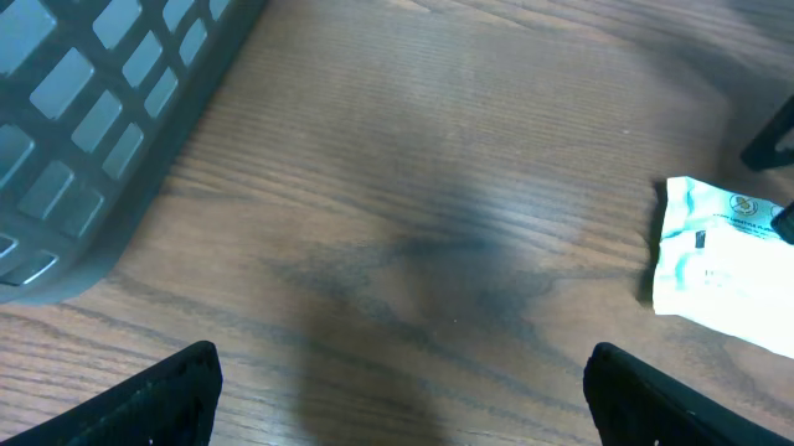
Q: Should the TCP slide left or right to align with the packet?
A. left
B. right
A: B.
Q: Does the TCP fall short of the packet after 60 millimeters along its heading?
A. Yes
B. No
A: A.
